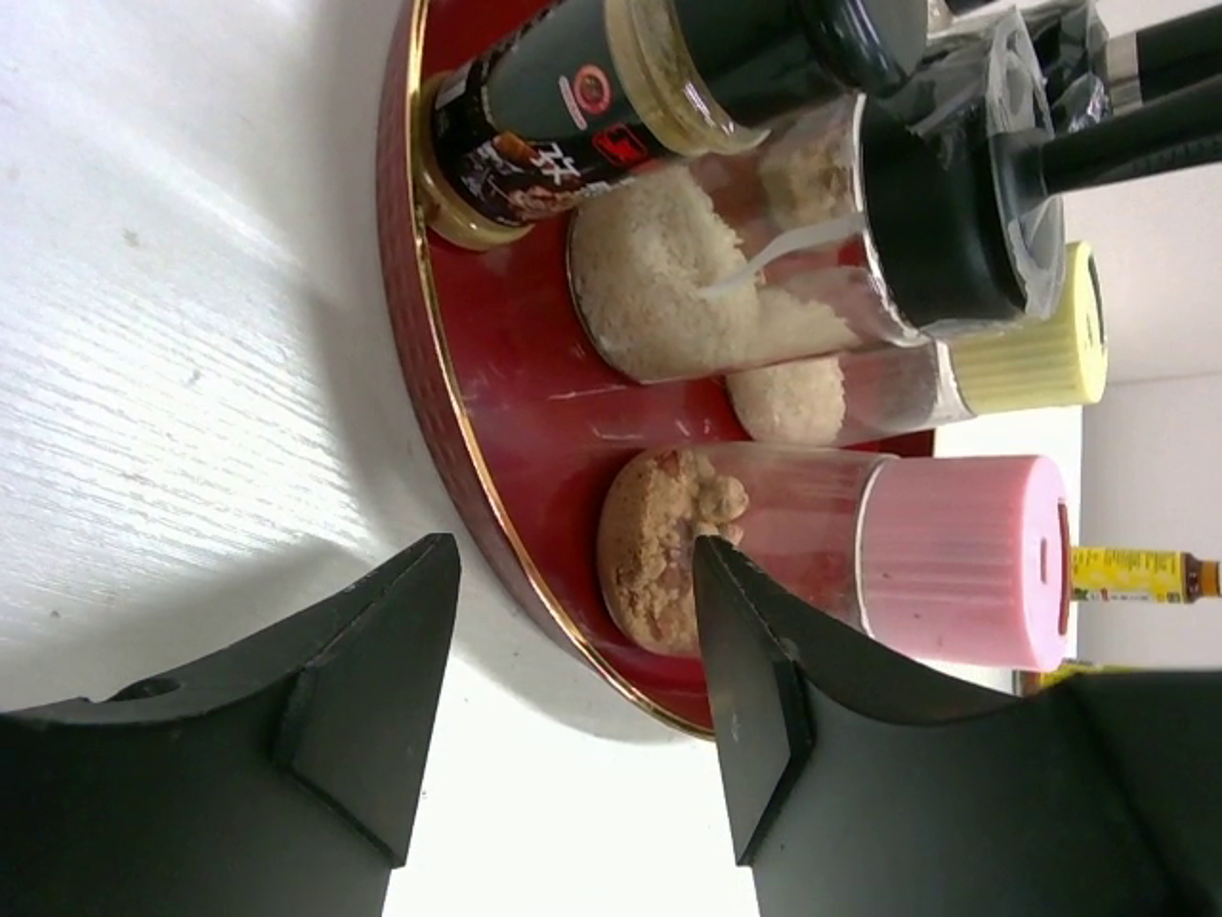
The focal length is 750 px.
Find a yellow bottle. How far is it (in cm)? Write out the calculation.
Position in the image: (1110, 574)
Edges: (1146, 600), (1147, 550)
Span in the image = √((1147 - 1146)² + (600 - 550)²) = 50 px
Real span ≈ 3.5 cm
Distance from the camera = focal length · real span / span in the image = 750 · 3.5 / 50 = 52.5 cm
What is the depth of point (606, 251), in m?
0.198
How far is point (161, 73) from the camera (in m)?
0.135
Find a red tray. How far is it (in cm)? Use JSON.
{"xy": [531, 425], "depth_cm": 19.7}
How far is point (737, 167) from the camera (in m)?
0.174
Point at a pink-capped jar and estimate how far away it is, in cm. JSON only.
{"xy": [936, 554], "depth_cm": 15.3}
